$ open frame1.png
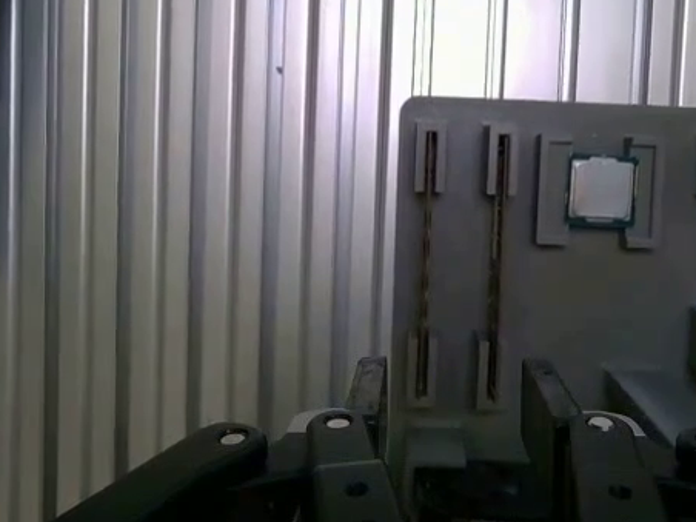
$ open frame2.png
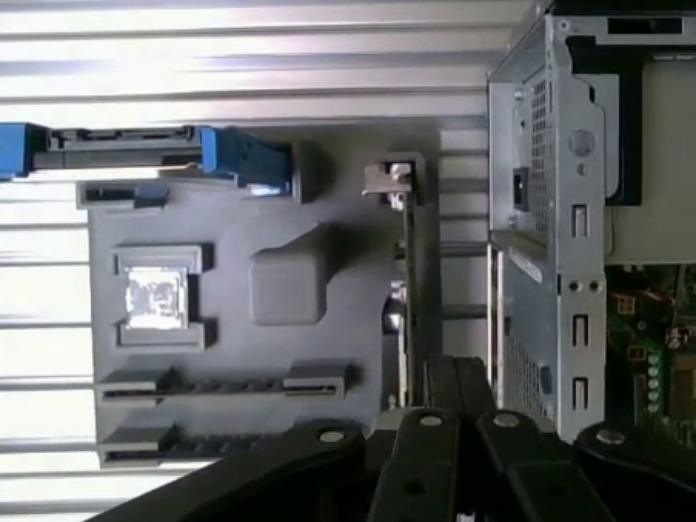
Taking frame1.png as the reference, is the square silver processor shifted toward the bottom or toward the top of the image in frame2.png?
toward the bottom
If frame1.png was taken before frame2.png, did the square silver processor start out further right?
yes
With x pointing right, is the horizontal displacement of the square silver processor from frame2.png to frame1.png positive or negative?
positive
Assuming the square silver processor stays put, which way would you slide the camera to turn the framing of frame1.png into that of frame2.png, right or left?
right
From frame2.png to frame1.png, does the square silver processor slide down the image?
no
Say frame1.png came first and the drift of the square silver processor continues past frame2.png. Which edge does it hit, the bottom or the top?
the bottom
